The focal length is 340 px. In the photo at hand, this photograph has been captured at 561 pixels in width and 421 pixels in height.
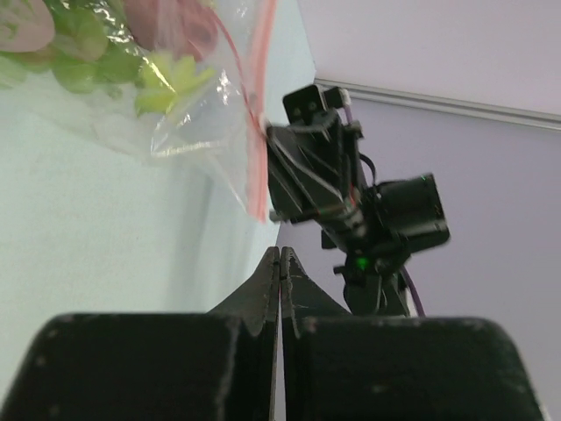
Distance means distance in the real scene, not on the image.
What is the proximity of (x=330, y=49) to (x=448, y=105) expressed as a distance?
0.338m

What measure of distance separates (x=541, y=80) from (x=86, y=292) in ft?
2.659

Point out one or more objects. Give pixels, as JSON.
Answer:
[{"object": "bag", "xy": [188, 115]}]

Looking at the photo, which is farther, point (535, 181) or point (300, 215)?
point (535, 181)

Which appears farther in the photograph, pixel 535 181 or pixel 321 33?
pixel 535 181

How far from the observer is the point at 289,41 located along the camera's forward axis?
1.903 ft

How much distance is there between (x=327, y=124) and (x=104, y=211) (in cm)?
18.4

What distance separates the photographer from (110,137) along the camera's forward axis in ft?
0.736

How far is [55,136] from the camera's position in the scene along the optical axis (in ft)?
0.610

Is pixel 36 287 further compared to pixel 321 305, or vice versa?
pixel 36 287

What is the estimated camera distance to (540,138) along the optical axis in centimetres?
80.1

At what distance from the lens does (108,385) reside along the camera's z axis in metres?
0.030

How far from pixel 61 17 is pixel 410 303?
0.369 meters

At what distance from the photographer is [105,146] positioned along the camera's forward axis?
22.4 cm

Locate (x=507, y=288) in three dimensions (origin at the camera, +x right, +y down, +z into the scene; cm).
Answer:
(52.6, 18.1, 79.1)

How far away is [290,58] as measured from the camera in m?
0.605

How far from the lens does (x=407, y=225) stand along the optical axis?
320mm

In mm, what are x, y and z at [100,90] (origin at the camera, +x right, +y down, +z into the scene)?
(-109, -72, 201)
